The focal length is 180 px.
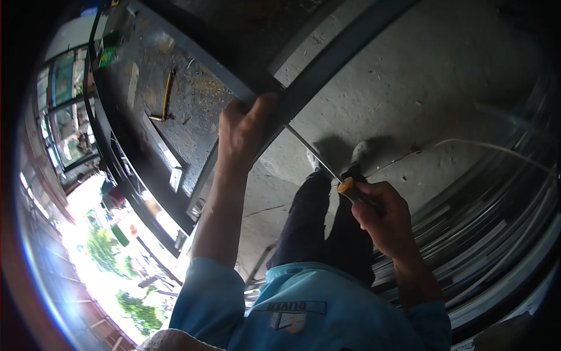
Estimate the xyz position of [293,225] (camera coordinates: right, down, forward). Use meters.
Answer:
(-0.011, 0.182, 0.601)

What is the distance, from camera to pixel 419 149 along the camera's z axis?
0.842 m

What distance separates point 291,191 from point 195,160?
967 mm

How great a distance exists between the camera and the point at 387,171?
38.16 inches

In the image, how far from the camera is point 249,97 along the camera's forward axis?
0.218 metres

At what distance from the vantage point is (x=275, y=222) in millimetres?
1498

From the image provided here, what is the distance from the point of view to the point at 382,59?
2.299 ft

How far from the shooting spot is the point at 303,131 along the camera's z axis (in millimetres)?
1006

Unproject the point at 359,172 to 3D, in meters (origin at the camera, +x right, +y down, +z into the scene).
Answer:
(0.332, -0.002, 0.926)

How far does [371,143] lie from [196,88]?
87.9cm

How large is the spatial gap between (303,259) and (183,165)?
1.375 ft

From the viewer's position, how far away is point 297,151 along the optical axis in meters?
1.089

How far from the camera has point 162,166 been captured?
1.426ft

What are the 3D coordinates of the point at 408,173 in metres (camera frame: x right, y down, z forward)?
(0.659, 0.006, 0.922)

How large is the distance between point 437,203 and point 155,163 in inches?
40.95

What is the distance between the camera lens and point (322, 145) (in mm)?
1007
